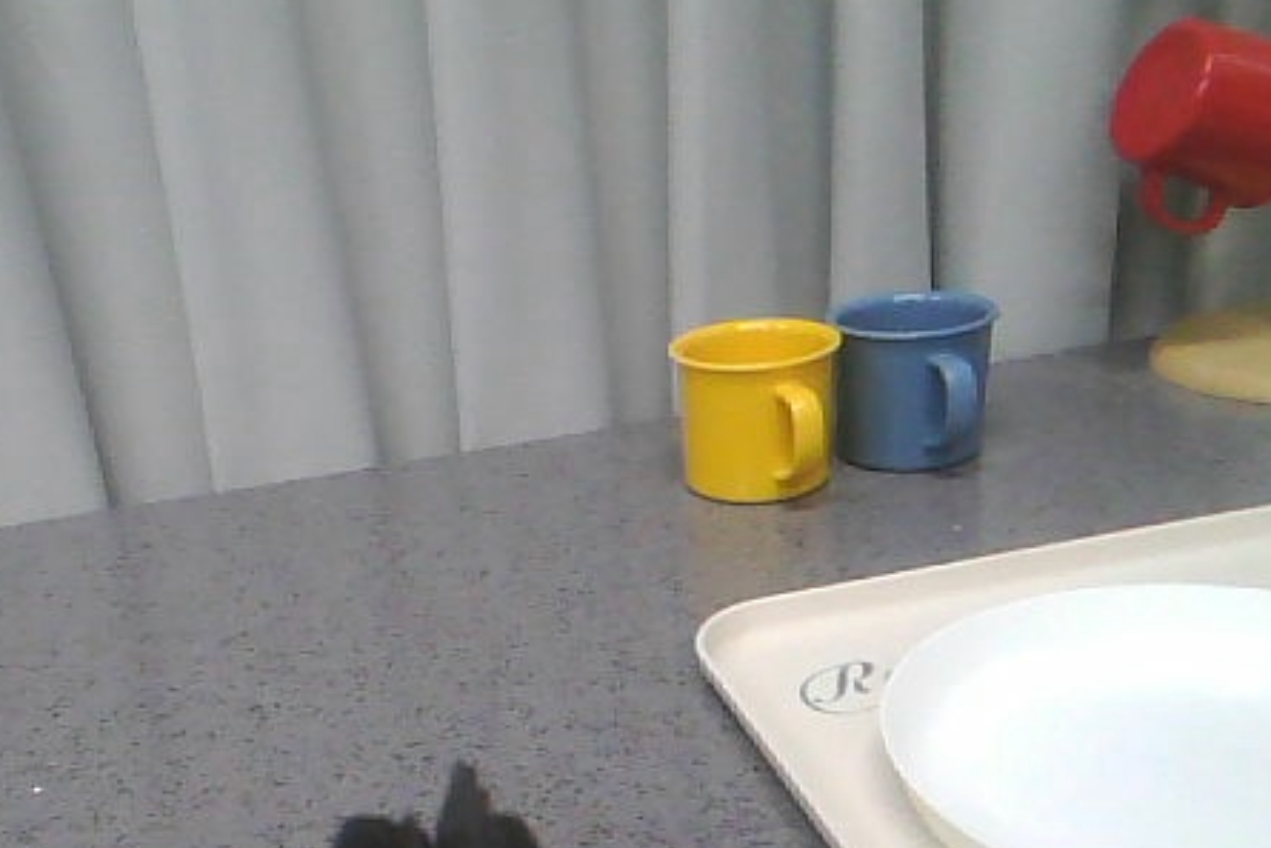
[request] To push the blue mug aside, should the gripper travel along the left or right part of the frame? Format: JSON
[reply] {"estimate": "right"}
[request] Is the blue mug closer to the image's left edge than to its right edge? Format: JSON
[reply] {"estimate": "no"}
